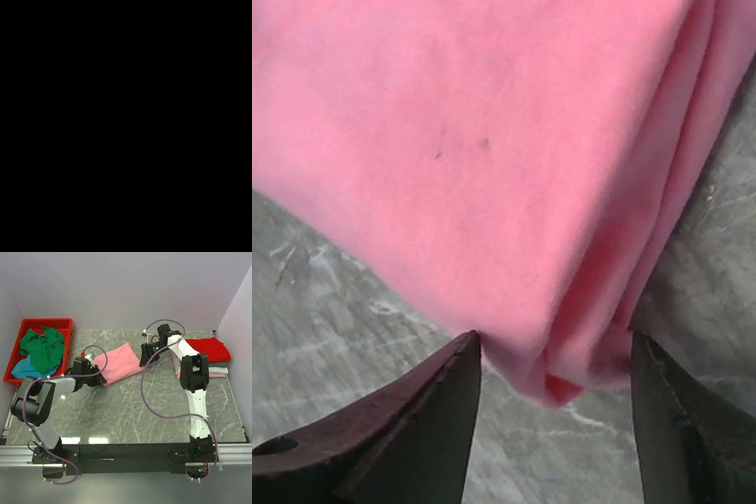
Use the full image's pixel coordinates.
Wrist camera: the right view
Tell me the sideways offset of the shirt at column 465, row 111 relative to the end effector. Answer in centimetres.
left 2.3 cm
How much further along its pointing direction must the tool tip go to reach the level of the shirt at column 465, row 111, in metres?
about 0.043 m
